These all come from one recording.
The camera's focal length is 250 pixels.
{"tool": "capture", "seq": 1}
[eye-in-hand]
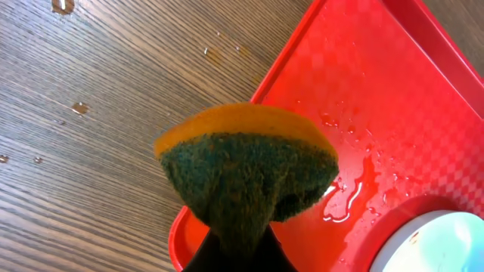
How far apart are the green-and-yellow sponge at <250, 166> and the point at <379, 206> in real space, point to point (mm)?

252 mm

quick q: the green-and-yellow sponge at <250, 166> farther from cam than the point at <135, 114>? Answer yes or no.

no

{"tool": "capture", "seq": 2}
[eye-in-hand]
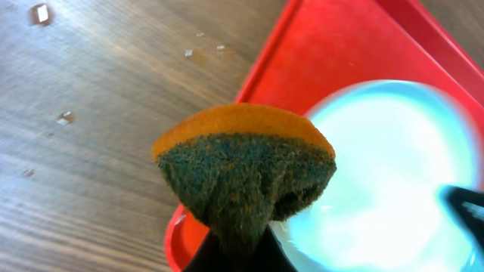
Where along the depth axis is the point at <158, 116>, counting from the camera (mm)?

182 mm

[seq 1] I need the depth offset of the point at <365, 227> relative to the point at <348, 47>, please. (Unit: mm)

54 mm

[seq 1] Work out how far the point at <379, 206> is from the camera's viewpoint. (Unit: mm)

263 mm

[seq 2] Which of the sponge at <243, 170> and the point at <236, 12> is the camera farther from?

the point at <236, 12>

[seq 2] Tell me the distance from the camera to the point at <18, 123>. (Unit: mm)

158 mm

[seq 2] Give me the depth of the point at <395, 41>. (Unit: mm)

226 mm

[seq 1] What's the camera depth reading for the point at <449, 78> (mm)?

248 mm

